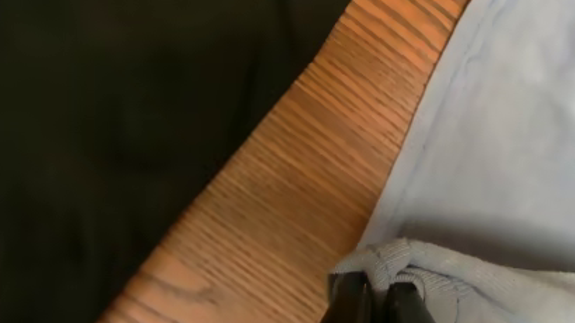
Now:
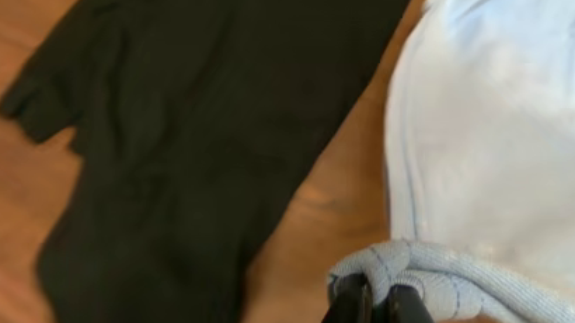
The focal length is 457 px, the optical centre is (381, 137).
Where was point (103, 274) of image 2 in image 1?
out of view
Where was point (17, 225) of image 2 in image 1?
out of view
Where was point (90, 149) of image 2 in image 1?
out of view
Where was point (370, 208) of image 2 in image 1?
[279, 311]
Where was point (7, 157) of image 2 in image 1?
out of view
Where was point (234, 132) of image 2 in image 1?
[0, 153]
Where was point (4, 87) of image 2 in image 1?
out of view
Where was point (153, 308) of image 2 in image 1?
out of view
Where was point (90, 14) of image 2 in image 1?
out of view
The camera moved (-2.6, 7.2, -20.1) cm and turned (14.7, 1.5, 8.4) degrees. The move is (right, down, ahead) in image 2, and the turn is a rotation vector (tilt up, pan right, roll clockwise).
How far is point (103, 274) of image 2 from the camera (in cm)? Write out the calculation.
Match in image 1: out of view, so can't triangulate
Estimated depth ≈ 30.1 cm
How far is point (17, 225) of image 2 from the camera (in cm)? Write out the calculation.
Match in image 1: out of view, so can't triangulate
Estimated depth ≈ 34.7 cm
